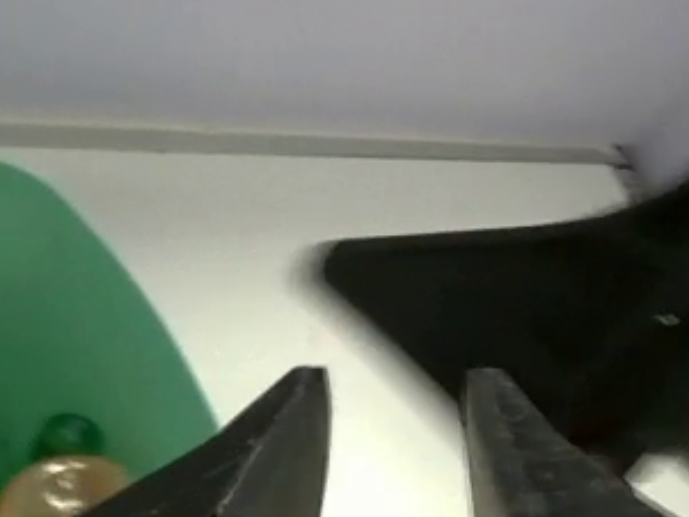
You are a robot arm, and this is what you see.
1. Find the distance between the green-capped bottle at column 67, row 470 and the camera. Report lengths in inches. Format: JSON
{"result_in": 15}
2. Kindly provide the distance between the green-capped bottle at column 67, row 470 and the bin at column 35, row 273. Report lengths in inches. Format: JSON
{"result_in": 4}
3. What depth does the camera see the surface at column 465, row 309 at (inches)? Format: JSON
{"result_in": 9}
4. Going by depth from the camera, is the surface at column 271, row 225 the nearer one relative to the surface at column 74, row 362? Format: JSON
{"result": false}
